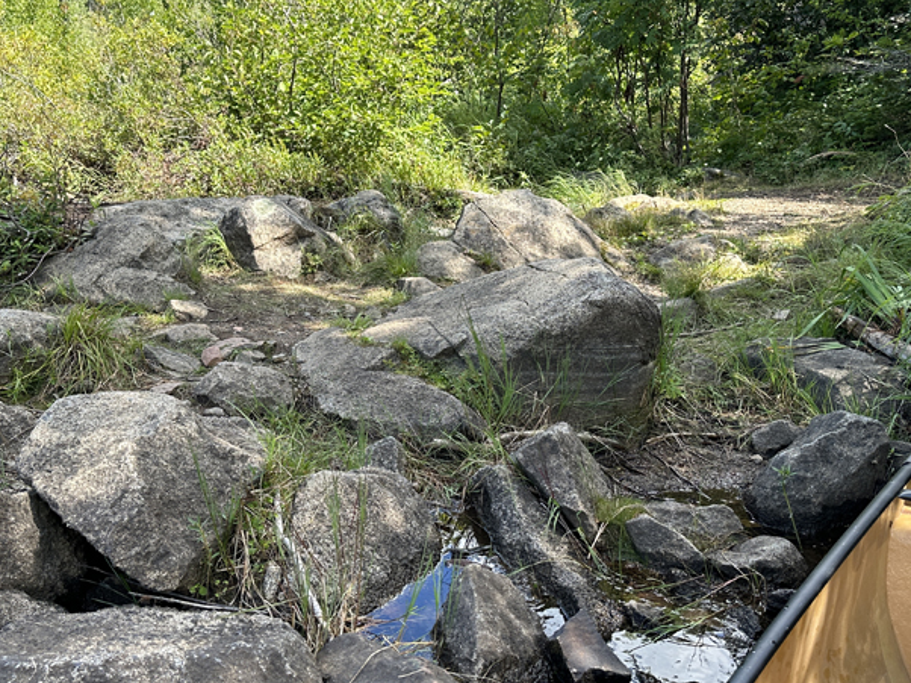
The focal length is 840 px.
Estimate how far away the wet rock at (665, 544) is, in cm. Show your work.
Edges: (625, 522), (702, 571)
Real span ≈ 33.5 cm
Span in the image = √((702 − 625)² + (571 − 522)²) = 91 px
Distance = focal length × real span / span in the image = 840 × 33.5 / 91 = 309.2 cm
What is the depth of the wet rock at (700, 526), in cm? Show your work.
Edges: (648, 514), (741, 522)
Real span ≈ 36.8 cm
Span in the image = √((741 − 648)² + (522 − 514)²) = 93 px
Distance = focal length × real span / span in the image = 840 × 36.8 / 93 = 332.4 cm
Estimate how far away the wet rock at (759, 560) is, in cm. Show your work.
Edges: (707, 554), (807, 571)
Real span ≈ 36.3 cm
Span in the image = √((807 − 707)² + (571 − 554)²) = 101 px
Distance = focal length × real span / span in the image = 840 × 36.3 / 101 = 301.9 cm
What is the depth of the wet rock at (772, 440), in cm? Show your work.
Edges: (751, 451), (795, 423)
Real span ≈ 24.6 cm
Span in the image = √((795 − 751)² + (451 − 423)²) = 52 px
Distance = focal length × real span / span in the image = 840 × 24.6 / 52 = 397.4 cm
